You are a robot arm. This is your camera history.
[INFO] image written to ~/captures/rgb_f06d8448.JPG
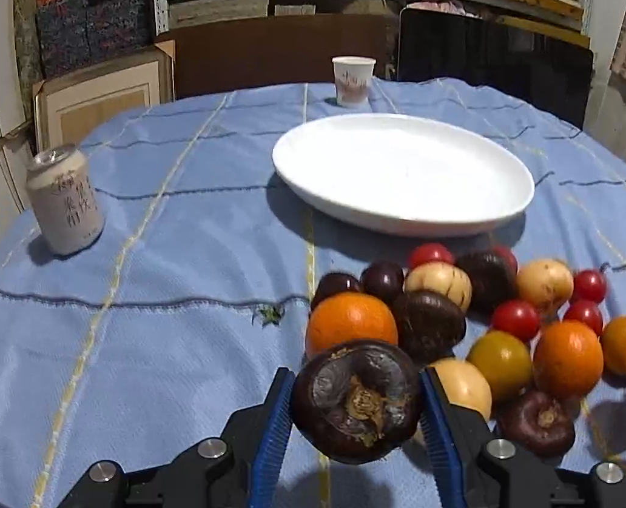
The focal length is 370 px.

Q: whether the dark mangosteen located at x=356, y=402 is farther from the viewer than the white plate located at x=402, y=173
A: nope
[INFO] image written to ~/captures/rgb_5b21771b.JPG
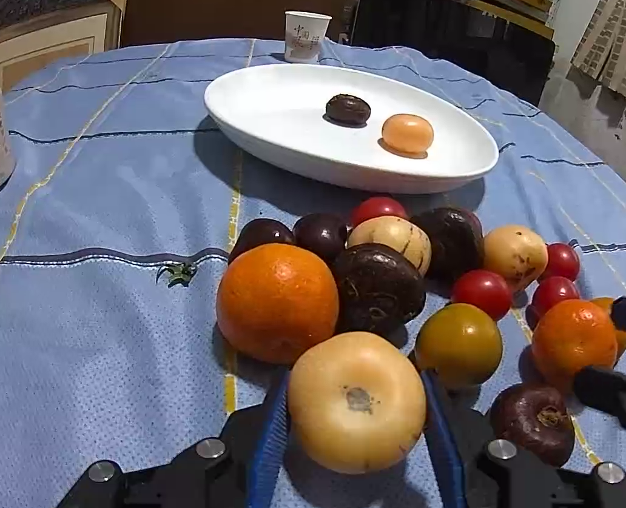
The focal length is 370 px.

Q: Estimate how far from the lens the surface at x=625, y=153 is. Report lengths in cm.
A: 112.8 cm or so.
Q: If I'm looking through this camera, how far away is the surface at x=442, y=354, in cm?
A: It's 13.2 cm away.
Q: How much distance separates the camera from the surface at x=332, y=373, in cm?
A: It's 9.9 cm away.
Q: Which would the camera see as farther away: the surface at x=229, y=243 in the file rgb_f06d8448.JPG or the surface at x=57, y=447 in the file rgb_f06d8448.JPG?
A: Probably the surface at x=229, y=243 in the file rgb_f06d8448.JPG.
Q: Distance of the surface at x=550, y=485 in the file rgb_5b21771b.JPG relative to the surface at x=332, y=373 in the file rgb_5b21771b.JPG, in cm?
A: Straight line: 6.4 cm.
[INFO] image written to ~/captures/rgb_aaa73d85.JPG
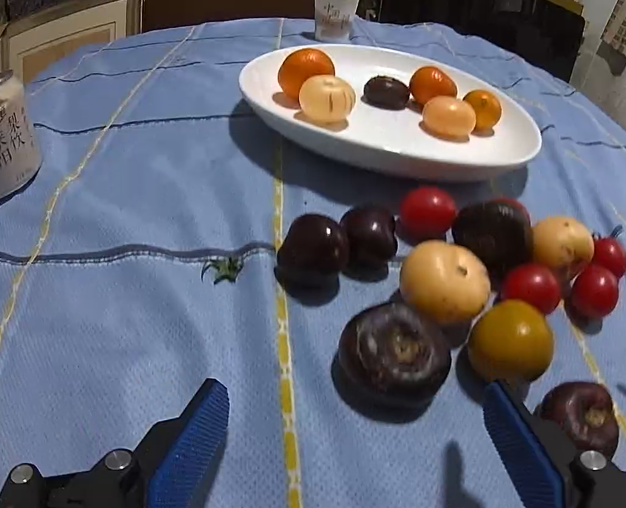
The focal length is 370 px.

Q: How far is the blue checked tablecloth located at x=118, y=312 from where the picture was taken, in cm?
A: 15.7 cm.
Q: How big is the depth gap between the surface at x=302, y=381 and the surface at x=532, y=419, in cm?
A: About 6.2 cm further away.
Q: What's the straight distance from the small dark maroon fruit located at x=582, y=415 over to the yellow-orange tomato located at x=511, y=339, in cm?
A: Somewhere around 4.7 cm.
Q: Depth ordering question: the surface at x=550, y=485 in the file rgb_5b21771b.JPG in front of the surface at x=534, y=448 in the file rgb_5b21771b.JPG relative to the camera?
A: yep
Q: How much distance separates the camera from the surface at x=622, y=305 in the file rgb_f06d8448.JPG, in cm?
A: Somewhere near 21.9 cm.
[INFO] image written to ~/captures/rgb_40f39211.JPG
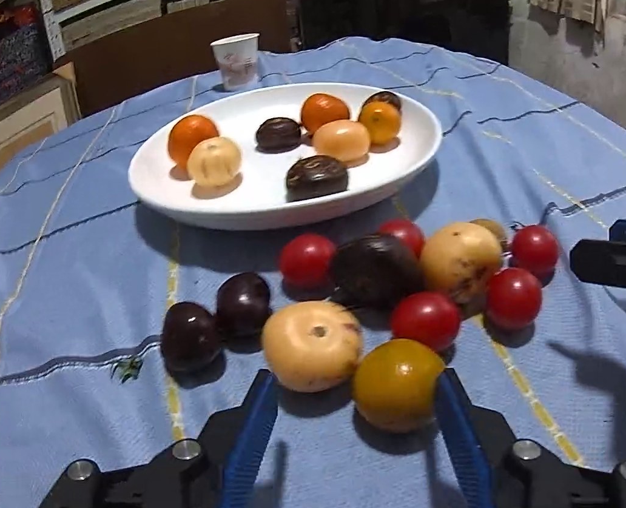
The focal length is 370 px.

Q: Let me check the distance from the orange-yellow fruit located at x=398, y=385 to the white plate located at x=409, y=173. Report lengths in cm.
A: Just about 14.0 cm.
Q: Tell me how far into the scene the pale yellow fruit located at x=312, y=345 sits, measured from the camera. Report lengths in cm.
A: It's roughly 14.0 cm from the lens.
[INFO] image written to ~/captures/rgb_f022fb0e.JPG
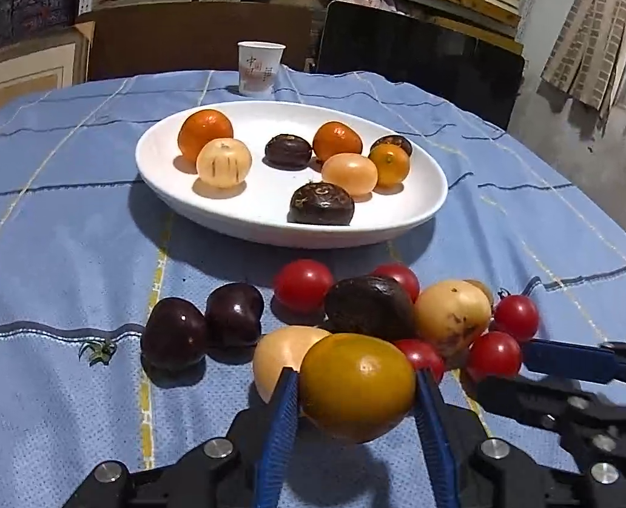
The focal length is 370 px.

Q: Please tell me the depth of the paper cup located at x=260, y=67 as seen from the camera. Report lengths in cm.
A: The camera is 50.9 cm from the paper cup located at x=260, y=67.
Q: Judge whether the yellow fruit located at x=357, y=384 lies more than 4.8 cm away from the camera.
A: yep
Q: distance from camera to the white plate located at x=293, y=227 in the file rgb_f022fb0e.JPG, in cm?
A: It's about 19.7 cm away.
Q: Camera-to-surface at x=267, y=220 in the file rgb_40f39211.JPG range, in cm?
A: I'd say 20.6 cm.
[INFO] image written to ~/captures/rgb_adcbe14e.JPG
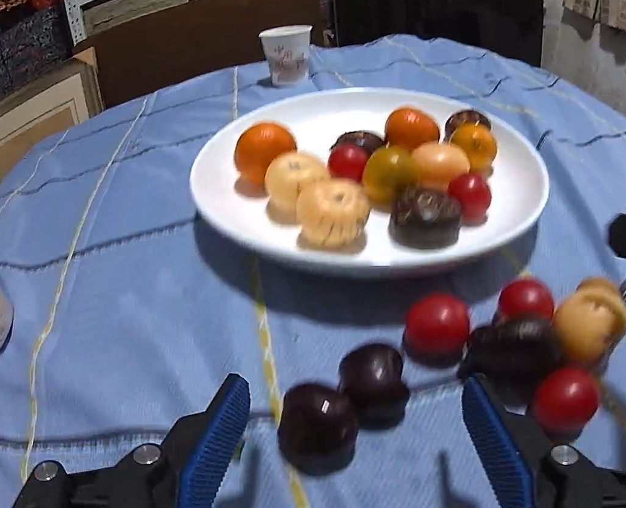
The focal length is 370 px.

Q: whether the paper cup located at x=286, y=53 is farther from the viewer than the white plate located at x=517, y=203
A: yep
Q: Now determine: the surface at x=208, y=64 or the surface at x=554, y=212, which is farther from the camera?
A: The surface at x=208, y=64 lies farther out.
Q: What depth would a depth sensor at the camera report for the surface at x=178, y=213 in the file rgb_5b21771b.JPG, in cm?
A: Somewhere near 21.5 cm.
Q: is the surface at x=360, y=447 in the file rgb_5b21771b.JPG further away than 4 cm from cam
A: yep
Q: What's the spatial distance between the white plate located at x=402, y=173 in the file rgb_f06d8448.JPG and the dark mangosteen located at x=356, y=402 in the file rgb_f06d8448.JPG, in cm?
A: Straight line: 31.5 cm.
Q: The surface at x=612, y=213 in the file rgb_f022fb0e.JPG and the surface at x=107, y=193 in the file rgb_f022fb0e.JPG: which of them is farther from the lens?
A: The surface at x=612, y=213 in the file rgb_f022fb0e.JPG, it's more distant.
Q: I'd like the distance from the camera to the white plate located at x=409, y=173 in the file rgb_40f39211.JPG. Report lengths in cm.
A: Approximately 21.8 cm.
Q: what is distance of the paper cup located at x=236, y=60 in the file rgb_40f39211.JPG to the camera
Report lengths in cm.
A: Around 50.1 cm.
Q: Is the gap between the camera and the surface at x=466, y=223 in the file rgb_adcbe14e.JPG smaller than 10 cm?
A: nope
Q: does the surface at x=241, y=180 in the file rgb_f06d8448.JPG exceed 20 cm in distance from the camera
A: yep
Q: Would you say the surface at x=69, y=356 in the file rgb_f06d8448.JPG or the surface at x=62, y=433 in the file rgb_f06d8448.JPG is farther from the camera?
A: That's the surface at x=69, y=356 in the file rgb_f06d8448.JPG.
